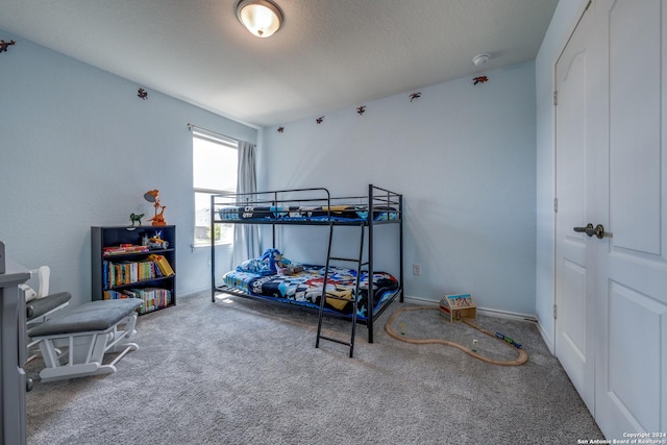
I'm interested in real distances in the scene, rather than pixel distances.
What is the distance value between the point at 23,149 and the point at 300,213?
2.46 meters

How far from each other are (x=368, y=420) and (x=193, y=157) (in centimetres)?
357

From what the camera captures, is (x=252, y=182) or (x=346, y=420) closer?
(x=346, y=420)

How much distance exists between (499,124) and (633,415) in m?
2.47

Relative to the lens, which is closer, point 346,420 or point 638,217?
point 638,217

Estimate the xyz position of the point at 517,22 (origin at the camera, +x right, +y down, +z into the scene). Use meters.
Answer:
(1.45, -1.58, 2.00)

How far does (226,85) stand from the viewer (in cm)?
294

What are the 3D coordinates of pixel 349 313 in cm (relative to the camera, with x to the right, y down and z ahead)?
(14, 79, 222)

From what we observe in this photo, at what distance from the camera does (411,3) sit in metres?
1.82

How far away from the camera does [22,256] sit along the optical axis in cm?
220

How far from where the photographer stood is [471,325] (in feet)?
7.89

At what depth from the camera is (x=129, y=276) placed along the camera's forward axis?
8.73 feet

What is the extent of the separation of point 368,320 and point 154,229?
9.06ft

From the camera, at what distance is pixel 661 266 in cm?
89

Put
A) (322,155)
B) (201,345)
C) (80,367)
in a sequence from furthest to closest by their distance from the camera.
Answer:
1. (322,155)
2. (201,345)
3. (80,367)

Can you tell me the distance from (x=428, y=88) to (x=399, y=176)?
1.07m

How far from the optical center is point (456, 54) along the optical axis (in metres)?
2.40

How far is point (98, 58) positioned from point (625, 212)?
160 inches

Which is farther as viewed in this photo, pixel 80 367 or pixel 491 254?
pixel 491 254

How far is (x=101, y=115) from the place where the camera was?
8.68 feet

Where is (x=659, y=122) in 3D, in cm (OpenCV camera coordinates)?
(112, -35, 88)

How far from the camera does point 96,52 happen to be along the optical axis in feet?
7.72

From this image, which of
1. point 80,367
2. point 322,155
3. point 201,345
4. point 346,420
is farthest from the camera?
point 322,155
